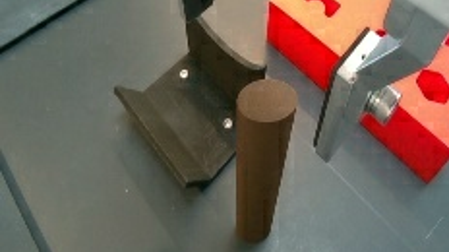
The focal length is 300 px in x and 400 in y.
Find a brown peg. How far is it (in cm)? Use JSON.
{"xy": [266, 107], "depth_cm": 17.0}
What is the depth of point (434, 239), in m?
0.290
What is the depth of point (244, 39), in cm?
40.2
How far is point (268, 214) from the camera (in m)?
0.246
